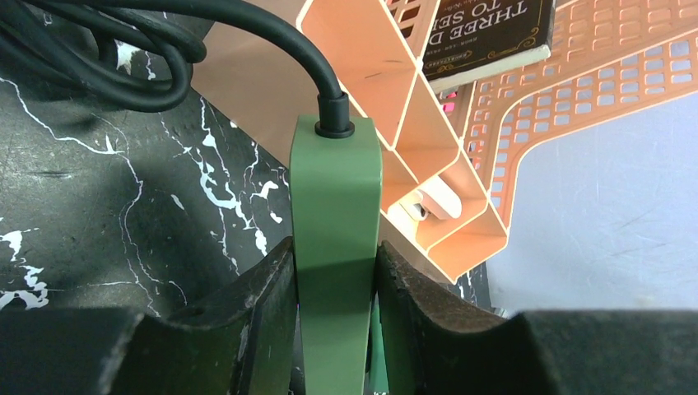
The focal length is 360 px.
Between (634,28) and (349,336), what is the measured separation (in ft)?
1.28

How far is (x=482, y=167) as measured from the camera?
0.34 meters

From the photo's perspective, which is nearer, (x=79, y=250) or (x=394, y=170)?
(x=79, y=250)

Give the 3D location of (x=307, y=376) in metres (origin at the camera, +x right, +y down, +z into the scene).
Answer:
(-0.016, 0.077, 0.156)

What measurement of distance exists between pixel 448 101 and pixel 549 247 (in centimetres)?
40.7

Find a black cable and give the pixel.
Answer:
(246,25)

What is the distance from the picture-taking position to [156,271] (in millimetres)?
180

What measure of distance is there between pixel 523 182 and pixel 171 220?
0.53m

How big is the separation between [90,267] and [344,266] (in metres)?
0.12

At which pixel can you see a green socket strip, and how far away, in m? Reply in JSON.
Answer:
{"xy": [338, 189], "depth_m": 0.106}

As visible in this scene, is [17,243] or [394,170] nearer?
[17,243]

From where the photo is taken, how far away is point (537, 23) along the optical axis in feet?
0.79

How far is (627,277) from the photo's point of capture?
530 mm

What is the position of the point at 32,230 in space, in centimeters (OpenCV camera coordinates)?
(-12.5, 1.2, 14.2)

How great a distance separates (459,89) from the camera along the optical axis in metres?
0.30

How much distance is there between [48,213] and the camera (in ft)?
0.48

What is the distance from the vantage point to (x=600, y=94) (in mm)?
392

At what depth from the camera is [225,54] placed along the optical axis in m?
0.17

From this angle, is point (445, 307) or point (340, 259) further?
point (340, 259)
